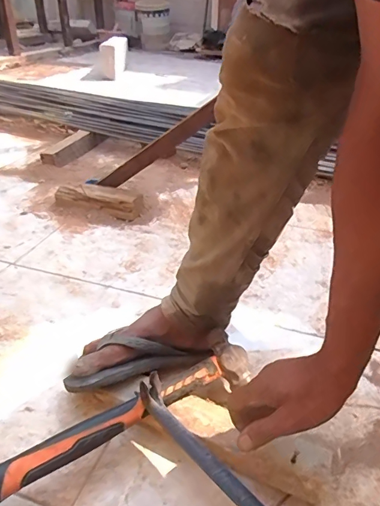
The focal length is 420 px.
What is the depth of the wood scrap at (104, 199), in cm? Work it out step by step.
Endpoints: (58, 188), (143, 208)
True size ≈ 23.0 cm
Size in the image = √((143 - 58)² + (208 - 188)²) = 87 px
Distance from the camera = focal length · true size / size in the image = 420 · 23.0 / 87 = 111.0 cm
